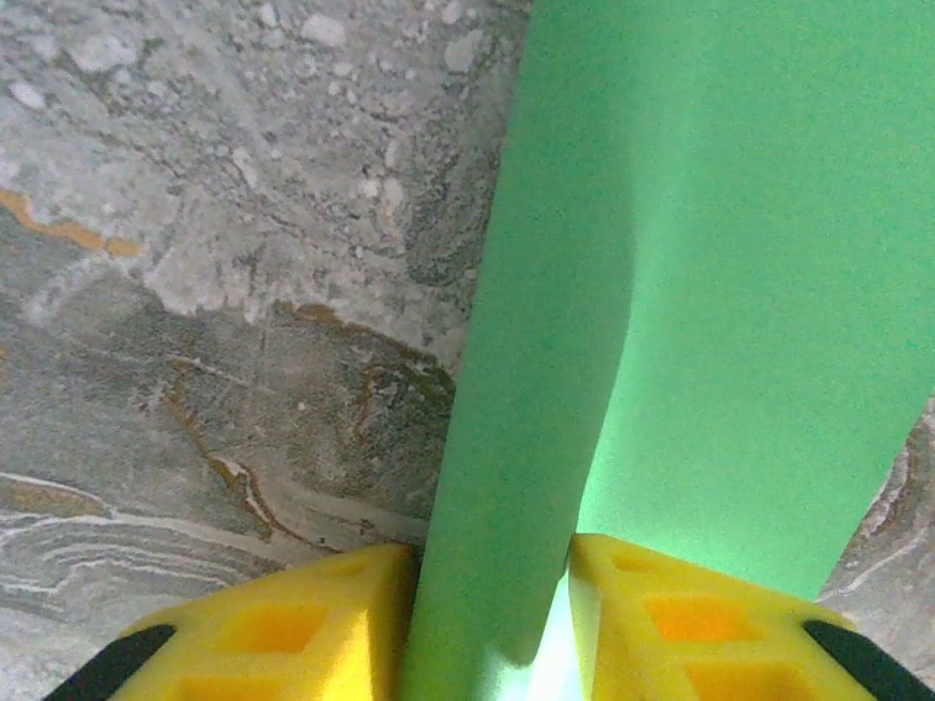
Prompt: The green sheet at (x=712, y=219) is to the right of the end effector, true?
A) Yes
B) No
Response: A

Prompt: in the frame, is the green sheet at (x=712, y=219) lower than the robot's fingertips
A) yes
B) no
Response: B

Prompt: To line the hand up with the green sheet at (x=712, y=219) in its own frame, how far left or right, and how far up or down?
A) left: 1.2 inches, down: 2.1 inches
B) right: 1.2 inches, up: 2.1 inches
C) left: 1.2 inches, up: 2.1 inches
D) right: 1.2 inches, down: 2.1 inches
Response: B

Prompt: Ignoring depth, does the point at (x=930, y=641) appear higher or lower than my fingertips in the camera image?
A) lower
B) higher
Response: A

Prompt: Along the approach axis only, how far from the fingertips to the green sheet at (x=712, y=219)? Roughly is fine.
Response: 1 centimeter

